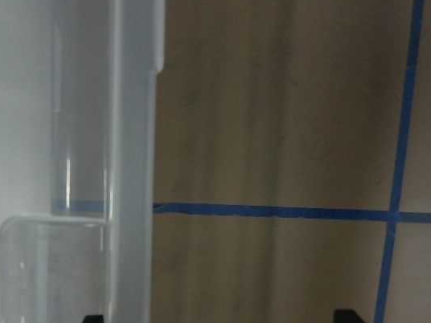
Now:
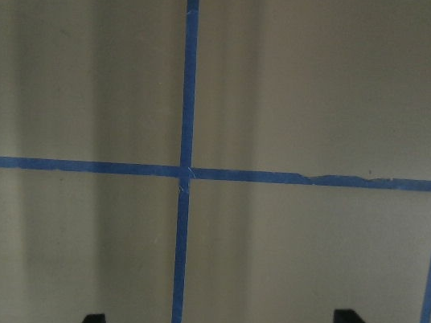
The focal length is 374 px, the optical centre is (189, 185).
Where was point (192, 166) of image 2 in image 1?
[400, 210]
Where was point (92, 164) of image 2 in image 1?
[308, 210]
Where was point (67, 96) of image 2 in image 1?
[291, 145]
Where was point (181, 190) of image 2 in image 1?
[388, 233]
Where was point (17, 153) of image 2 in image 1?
[240, 201]
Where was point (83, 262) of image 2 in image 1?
[291, 307]
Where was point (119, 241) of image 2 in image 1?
[327, 284]
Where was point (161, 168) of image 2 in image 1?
[372, 212]
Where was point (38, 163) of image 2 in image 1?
[257, 210]
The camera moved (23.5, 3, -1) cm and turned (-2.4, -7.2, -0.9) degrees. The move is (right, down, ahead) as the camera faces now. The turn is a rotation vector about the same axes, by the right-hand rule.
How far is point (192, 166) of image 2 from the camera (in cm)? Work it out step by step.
In image 1: (400, 210)
Lens distortion: small
Corrected for the turn = (400, 210) rotated by (2.4, 7.2, 0.9) degrees = (466, 200)
Disparity in x = 466 − 192 = 274 px
Pixels from centre = 466 − 189 = 277 px
Depth = (focal length × move right − pixels from centre × move ahead) ÷ disparity = (374 × 23.5 − 277 × (-1)) ÷ 274 = (8789 − (-277)) ÷ 274 = 9066 ÷ 274 = 33.1 cm
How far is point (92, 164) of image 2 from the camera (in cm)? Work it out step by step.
In image 1: (308, 210)
Lens distortion: small
Corrected for the turn = (308, 210) rotated by (2.4, 7.2, 0.9) degrees = (362, 197)
Disparity in x = 362 − 92 = 270 px
Pixels from centre = 362 − 189 = 173 px
Depth = (focal length × move right − pixels from centre × move ahead) ÷ disparity = (374 × 23.5 − 173 × (-1)) ÷ 270 = (8789 − (-173)) ÷ 270 = 8962 ÷ 270 = 33.2 cm
